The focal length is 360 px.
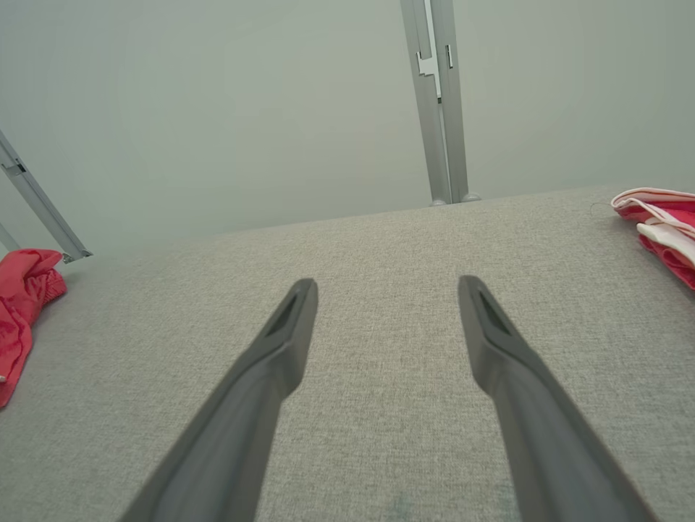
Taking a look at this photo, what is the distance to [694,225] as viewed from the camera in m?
0.22

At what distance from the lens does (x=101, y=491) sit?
20.1 cm

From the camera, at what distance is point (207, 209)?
2.767ft

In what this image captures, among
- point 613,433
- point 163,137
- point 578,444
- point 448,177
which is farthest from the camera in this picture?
point 163,137

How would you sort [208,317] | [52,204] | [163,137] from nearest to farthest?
[208,317] → [163,137] → [52,204]

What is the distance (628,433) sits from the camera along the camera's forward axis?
148mm

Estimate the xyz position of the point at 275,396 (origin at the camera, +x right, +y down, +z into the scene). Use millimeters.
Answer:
(-15, 29, 77)

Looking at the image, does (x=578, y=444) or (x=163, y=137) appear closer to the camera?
(x=578, y=444)

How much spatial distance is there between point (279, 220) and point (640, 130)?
0.70 m

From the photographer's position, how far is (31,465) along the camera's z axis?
23.1cm

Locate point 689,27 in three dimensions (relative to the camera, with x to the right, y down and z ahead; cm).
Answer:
(49.6, -34.1, 45.3)

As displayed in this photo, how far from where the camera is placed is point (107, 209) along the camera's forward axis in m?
0.92

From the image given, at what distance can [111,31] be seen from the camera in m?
0.66

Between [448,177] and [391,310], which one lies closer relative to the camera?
[391,310]

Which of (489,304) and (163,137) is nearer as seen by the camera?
(489,304)

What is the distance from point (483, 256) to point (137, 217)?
0.90 metres

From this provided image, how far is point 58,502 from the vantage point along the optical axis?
0.20m

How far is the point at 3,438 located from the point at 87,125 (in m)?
0.75

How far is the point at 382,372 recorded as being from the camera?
0.21 metres

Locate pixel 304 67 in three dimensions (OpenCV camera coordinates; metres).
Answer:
(-0.075, -0.337, 0.619)

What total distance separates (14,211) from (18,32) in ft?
1.38

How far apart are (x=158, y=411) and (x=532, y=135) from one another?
0.65 meters

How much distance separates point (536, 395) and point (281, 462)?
157 millimetres
